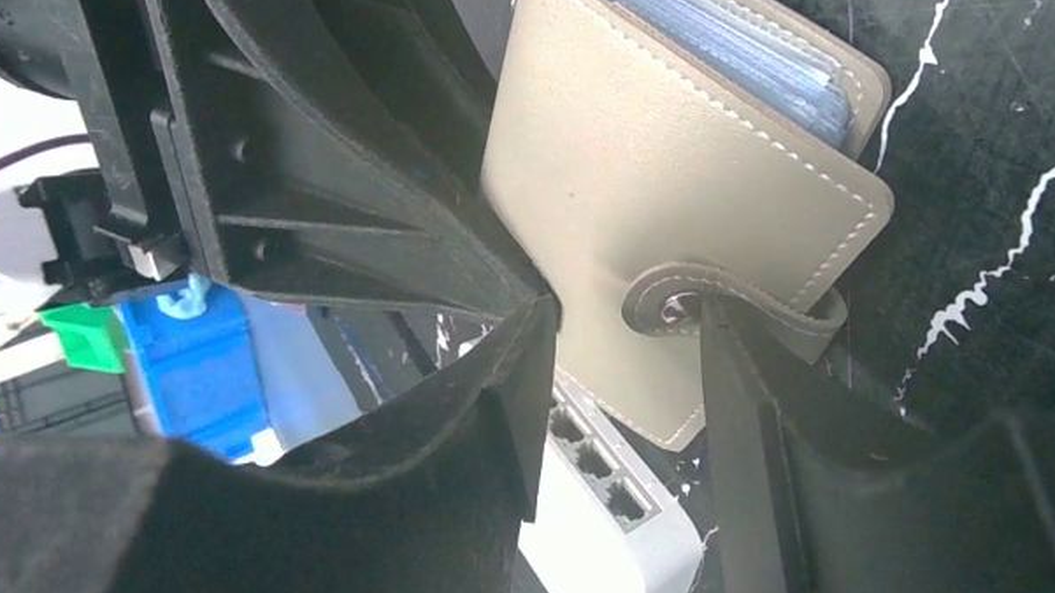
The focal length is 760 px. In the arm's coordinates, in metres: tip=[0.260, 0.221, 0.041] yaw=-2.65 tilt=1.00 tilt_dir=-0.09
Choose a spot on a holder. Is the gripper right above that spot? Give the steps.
Holder: pixel (646, 171)
Where the gripper would land: (644, 303)
Error right in the picture ≈ 0.000 m
Error up in the picture ≈ 0.027 m
Picture right, in the arm's axes = (cos(yaw), sin(yaw)) = (cos(-2.65), sin(-2.65)) = (-0.882, -0.472)
Picture up, in the arm's axes = (-sin(yaw), cos(yaw)) = (0.472, -0.882)
Move = error right × picture right + error up × picture up = 0.000 × (-0.882, -0.472) + 0.027 × (0.472, -0.882) = (0.013, -0.024) m
Target = tip + move = (0.260, 0.221) + (0.013, -0.024) = (0.273, 0.197) m
Distance to move = √(0.013² + (-0.024)²) = 0.027 m
Lined up (within 0.02 m)? 0.027 ≥ 0.02, so no
